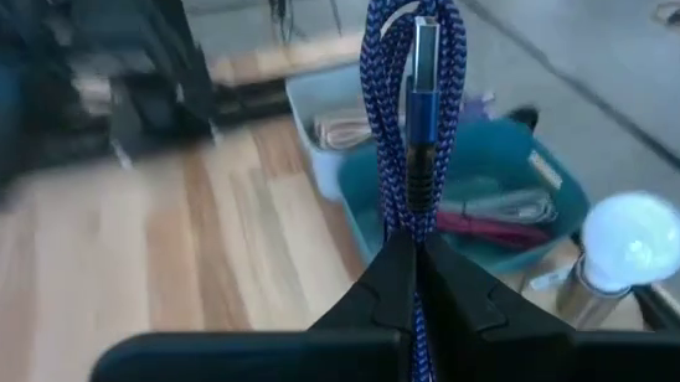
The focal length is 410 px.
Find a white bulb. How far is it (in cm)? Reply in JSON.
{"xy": [634, 233], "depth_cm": 25.1}
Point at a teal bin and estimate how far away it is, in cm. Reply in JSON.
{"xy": [503, 163], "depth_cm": 44.2}
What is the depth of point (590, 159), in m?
1.773
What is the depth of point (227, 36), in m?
2.005
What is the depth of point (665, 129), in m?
1.933
